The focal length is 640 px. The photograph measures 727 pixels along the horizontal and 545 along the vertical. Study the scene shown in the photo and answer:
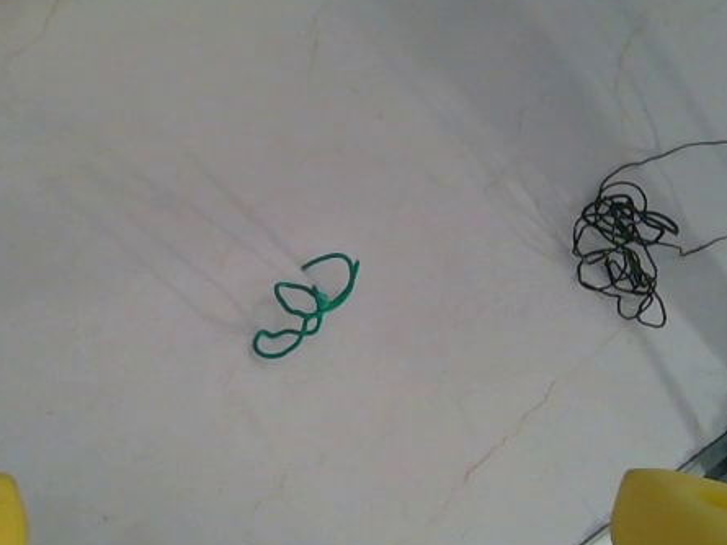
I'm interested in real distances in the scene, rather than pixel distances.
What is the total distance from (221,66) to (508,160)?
21.0cm

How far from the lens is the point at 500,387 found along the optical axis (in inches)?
15.50

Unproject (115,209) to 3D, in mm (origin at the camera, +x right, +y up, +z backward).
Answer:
(-129, 33, -325)

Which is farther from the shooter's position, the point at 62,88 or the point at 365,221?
the point at 365,221

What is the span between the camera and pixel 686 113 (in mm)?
579

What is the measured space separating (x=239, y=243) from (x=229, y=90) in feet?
0.327

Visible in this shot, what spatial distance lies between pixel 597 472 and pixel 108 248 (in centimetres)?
31.5

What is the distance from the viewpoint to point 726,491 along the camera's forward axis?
8.7 centimetres

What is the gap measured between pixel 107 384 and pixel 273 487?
0.312ft

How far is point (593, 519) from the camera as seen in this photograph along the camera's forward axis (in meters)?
0.391

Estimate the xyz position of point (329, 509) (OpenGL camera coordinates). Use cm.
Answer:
(-1.7, -11.9, -32.3)

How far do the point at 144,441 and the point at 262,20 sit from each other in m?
0.272

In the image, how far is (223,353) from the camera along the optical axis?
12.81 inches

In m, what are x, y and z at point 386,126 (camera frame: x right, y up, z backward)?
(0.015, 0.096, -0.425)

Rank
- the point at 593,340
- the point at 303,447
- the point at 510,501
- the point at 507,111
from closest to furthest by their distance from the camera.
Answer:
the point at 303,447 → the point at 510,501 → the point at 593,340 → the point at 507,111

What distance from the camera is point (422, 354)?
0.377 meters

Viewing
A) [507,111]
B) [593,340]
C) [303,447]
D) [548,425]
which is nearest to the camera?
[303,447]

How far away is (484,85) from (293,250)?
0.214 m

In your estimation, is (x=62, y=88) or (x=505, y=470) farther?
(x=505, y=470)

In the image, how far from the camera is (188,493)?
11.63 inches

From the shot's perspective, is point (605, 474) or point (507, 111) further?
point (507, 111)

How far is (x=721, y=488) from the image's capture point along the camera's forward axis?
0.088m

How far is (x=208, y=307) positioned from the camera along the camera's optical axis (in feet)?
1.082
